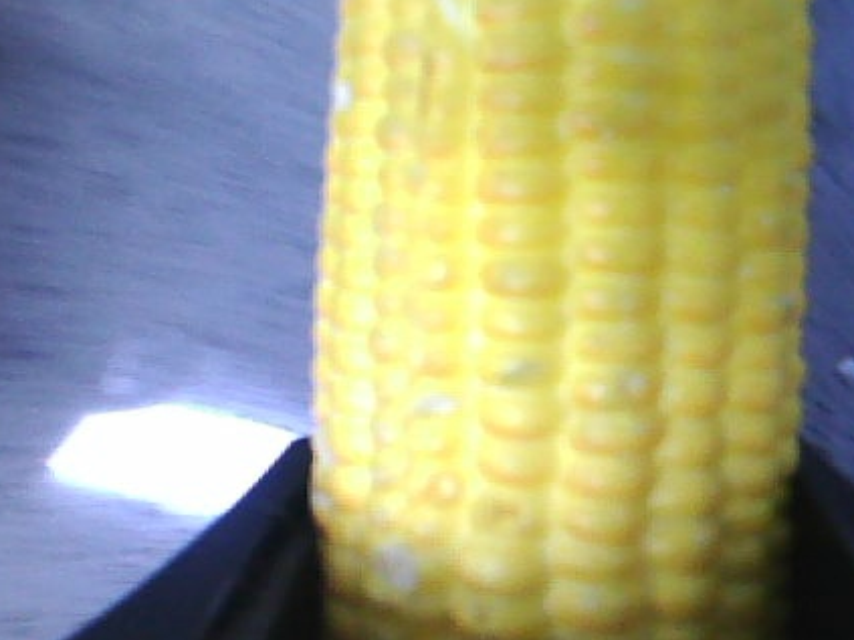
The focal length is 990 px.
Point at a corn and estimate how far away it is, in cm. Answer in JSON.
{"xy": [560, 265], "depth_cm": 7.6}
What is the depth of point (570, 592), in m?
0.08
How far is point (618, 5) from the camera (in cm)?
7.8
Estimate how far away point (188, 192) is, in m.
0.23
